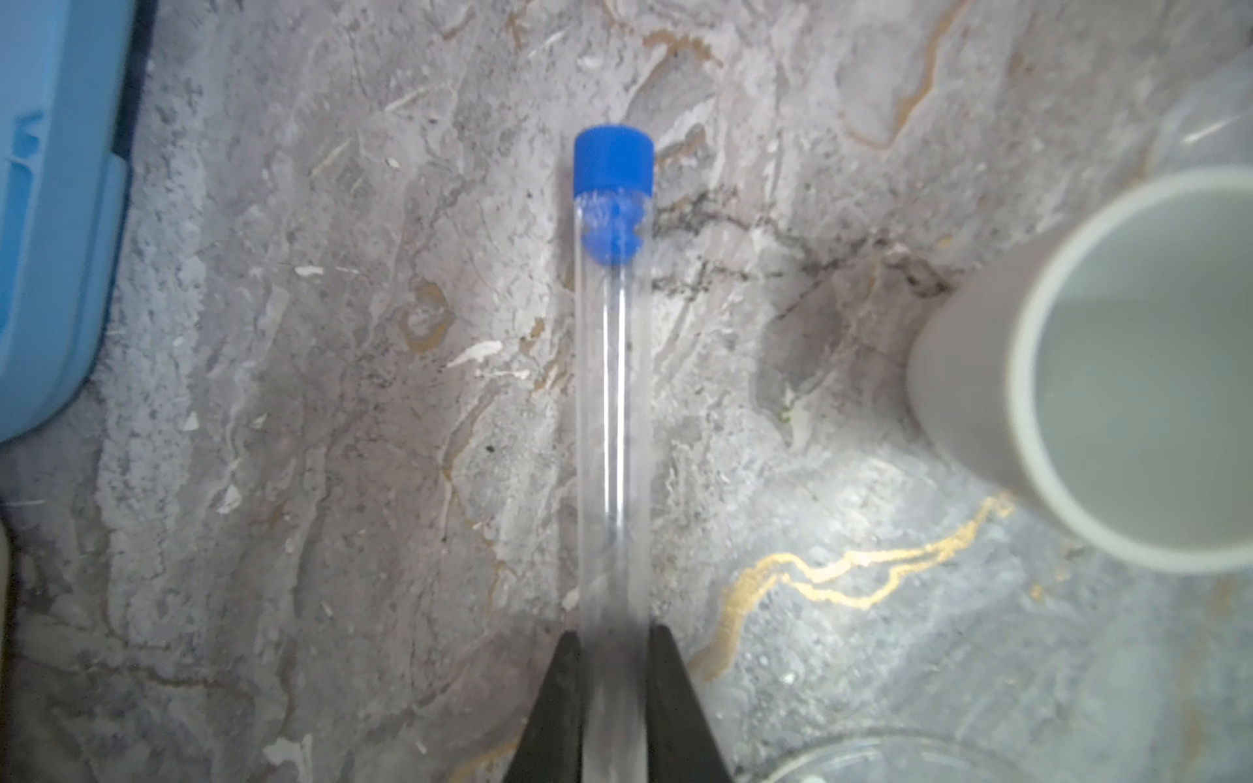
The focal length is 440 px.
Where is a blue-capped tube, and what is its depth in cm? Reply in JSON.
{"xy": [624, 273], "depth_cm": 8.9}
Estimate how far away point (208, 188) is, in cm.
9.9
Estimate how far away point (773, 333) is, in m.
0.09
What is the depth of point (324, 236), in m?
0.10
